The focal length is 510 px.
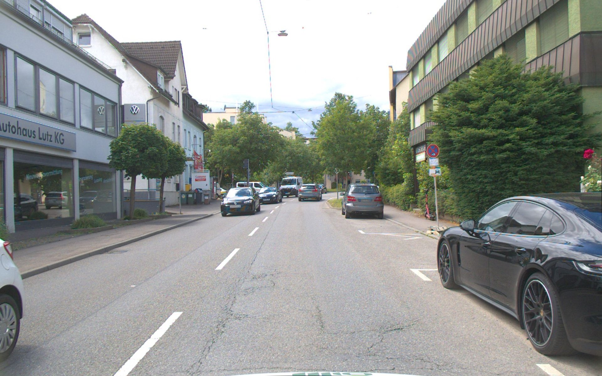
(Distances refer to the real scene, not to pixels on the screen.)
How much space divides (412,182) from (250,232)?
13.7m

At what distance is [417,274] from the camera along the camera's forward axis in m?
8.36

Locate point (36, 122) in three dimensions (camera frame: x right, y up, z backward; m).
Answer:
(-10.00, 2.21, -18.76)

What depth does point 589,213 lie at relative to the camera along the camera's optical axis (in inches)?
179

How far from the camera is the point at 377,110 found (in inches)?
2390

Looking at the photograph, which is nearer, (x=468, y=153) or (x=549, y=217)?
(x=549, y=217)

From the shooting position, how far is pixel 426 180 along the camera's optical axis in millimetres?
23040

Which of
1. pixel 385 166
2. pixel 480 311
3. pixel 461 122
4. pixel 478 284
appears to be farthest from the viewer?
pixel 385 166

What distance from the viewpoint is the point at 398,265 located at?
9348 millimetres

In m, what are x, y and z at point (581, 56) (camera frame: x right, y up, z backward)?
(8.23, 3.66, -15.14)

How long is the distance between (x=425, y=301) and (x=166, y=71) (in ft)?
122

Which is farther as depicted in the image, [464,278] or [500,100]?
[500,100]

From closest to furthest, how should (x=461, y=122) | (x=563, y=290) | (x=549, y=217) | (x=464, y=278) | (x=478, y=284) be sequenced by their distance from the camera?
(x=563, y=290)
(x=549, y=217)
(x=478, y=284)
(x=464, y=278)
(x=461, y=122)

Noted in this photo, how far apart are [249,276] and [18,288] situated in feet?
13.2

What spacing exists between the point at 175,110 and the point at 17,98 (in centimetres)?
2406

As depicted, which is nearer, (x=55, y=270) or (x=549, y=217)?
(x=549, y=217)

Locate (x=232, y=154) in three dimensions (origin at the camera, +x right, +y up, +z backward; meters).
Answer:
(-8.03, 3.23, -55.64)

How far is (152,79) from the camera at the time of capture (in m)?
36.9

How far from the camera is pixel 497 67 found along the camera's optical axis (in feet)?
52.0

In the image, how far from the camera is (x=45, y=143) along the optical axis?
19.5 meters

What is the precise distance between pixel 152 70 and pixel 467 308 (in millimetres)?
34777

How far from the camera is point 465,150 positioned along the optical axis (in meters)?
15.9

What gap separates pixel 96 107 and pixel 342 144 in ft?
50.2
